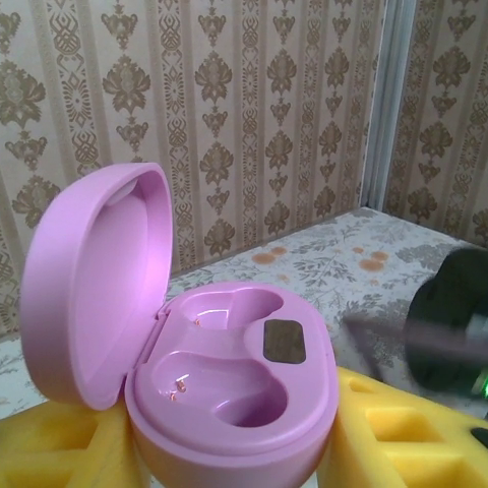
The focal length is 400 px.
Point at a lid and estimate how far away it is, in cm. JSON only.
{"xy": [97, 268], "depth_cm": 8.1}
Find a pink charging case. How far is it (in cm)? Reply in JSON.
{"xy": [224, 368], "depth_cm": 7.7}
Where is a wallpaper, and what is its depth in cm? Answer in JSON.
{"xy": [22, 96], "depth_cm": 46.6}
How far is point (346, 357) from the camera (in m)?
0.474
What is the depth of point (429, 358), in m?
0.178
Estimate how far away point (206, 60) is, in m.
0.588
